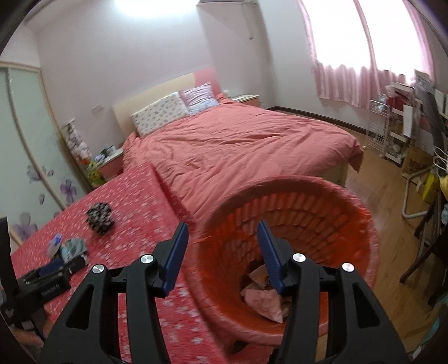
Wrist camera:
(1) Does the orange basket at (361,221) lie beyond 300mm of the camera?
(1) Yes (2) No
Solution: 2
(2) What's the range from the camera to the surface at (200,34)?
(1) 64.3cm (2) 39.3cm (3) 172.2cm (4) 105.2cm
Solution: 3
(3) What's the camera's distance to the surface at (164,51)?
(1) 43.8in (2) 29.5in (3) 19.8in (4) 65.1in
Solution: 4
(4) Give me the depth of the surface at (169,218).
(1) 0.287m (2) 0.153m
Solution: 1
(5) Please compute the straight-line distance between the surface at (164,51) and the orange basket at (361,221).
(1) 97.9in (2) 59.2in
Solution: 1
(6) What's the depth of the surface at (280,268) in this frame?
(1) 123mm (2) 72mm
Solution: 2
